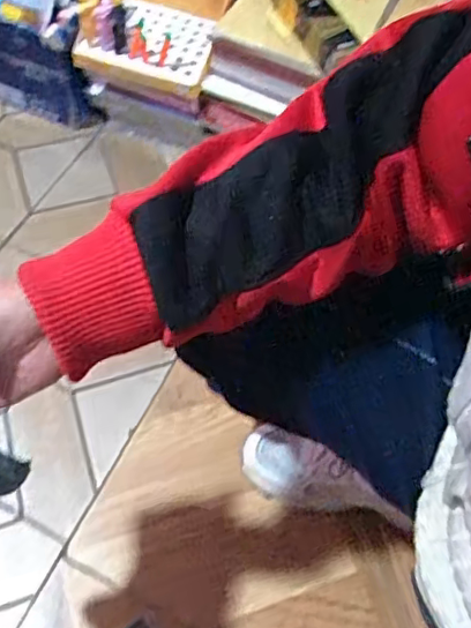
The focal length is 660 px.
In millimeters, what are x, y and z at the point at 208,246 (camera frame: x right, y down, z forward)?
(-15, -38, 370)

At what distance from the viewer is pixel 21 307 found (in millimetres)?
342

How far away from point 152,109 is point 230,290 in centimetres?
66.5

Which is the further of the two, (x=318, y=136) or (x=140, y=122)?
(x=140, y=122)

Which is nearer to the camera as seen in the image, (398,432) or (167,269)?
(167,269)

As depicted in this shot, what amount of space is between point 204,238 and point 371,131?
111 millimetres

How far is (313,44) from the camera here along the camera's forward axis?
768 millimetres

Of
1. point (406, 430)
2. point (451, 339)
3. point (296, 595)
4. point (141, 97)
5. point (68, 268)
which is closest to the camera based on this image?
point (68, 268)

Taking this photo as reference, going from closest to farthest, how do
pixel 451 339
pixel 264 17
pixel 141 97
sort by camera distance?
pixel 451 339 → pixel 264 17 → pixel 141 97

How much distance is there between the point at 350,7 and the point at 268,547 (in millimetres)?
693

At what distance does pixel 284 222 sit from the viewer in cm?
37.4

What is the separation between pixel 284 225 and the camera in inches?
14.72

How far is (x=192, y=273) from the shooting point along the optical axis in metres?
0.368

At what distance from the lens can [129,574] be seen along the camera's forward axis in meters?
0.709

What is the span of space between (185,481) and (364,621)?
0.774 feet

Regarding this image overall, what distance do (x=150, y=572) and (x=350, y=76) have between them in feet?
1.827

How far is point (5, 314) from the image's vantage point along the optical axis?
1.115ft

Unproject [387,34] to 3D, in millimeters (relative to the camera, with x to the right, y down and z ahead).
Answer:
(83, -154, 355)

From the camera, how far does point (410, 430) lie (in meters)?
0.488

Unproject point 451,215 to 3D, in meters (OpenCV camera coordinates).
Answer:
(0.113, -0.052, 0.344)

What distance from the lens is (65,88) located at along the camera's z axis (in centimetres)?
93.9

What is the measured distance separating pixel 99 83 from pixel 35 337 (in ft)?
2.232
